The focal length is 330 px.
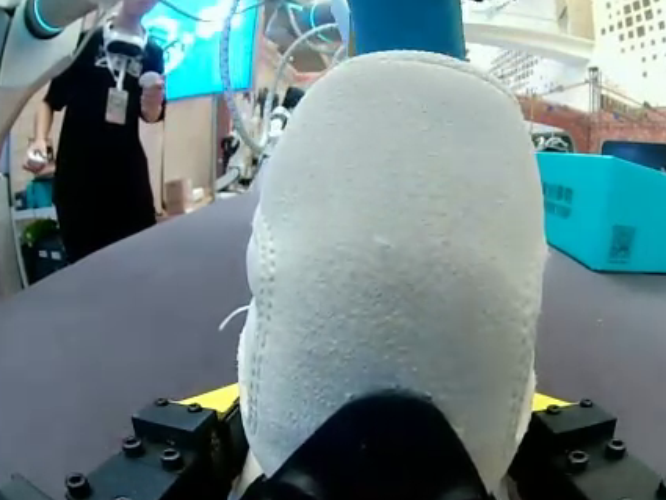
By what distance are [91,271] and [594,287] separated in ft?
1.789

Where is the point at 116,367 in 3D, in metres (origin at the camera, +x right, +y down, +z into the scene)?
(-0.129, 0.065, 0.154)

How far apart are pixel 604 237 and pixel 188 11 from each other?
1.877m

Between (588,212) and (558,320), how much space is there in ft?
0.694

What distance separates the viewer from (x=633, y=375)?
4.94 inches

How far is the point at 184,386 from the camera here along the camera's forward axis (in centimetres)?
14.7

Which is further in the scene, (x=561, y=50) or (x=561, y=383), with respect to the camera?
(x=561, y=50)

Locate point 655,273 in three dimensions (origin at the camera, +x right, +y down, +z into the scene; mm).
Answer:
(438, 26, 288)

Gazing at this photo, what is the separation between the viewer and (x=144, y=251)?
37.5cm

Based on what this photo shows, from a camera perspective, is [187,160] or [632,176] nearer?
[632,176]

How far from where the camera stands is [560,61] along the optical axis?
458.1 cm

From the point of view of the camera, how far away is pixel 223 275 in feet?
0.987

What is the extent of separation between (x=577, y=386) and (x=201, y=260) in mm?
352

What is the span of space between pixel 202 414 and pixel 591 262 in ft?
1.370

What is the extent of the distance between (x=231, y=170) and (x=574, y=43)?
22.227ft

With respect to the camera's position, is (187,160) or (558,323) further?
(187,160)

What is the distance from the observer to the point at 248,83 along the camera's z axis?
4.361 ft

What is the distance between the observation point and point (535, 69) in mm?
4952

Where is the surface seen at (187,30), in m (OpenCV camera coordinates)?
(-0.787, -1.122, 1.304)

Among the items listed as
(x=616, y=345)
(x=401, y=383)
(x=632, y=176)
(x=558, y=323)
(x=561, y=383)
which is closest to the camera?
(x=401, y=383)

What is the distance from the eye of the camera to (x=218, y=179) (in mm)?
4411

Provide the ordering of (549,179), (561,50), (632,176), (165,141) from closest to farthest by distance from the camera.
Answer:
(632,176) < (549,179) < (165,141) < (561,50)

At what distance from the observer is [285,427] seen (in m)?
0.057
